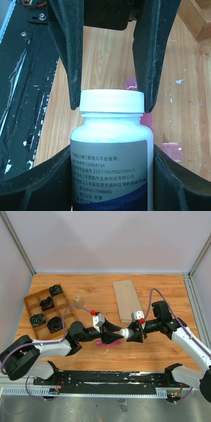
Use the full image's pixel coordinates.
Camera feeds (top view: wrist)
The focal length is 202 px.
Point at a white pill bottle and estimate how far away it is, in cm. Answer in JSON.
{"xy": [112, 156], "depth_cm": 9.9}
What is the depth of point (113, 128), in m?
0.102
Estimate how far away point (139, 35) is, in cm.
14.1
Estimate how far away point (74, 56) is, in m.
0.107
